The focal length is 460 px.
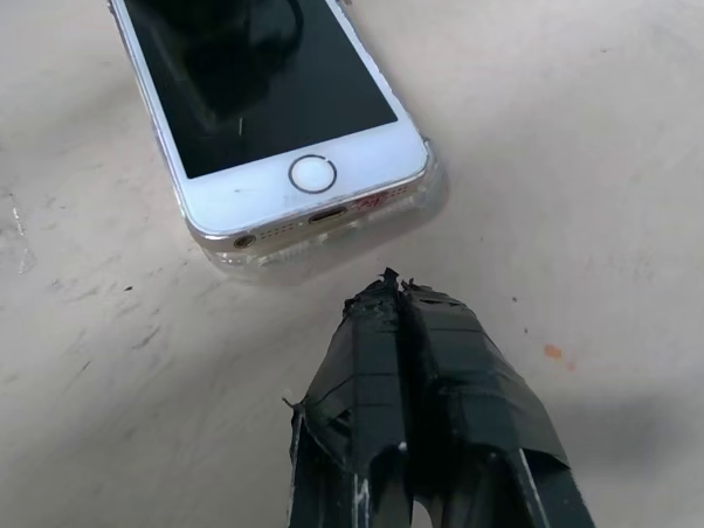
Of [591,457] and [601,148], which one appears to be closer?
[591,457]

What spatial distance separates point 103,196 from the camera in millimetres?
124

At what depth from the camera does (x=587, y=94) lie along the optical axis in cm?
13.4

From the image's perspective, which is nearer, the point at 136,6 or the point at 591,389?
the point at 591,389

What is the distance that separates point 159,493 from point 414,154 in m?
0.097

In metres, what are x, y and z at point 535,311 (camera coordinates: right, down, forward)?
(0.045, 0.012, 0.113)

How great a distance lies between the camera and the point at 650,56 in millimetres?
139

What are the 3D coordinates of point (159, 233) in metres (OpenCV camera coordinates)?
(-0.050, -0.008, 0.120)

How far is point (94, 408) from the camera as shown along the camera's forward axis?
106 millimetres

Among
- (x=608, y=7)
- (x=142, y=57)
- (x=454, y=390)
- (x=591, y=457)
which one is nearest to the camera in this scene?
(x=454, y=390)

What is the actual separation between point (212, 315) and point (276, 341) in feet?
0.057

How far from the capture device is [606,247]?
119mm

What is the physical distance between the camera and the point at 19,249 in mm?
120

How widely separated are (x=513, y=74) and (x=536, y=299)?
6.9 cm

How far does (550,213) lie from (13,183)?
0.146 m

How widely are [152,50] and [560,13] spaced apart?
12.3 centimetres

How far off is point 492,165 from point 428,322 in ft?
0.222

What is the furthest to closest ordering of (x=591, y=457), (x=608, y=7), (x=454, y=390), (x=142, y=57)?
1. (x=608, y=7)
2. (x=142, y=57)
3. (x=591, y=457)
4. (x=454, y=390)

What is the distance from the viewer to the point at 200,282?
11.6 centimetres

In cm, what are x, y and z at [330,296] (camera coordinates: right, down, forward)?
(-0.5, 0.8, 11.4)

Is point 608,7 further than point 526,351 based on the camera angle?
Yes

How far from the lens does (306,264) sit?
11.6 cm

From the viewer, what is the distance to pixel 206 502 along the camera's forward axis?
10.0 centimetres
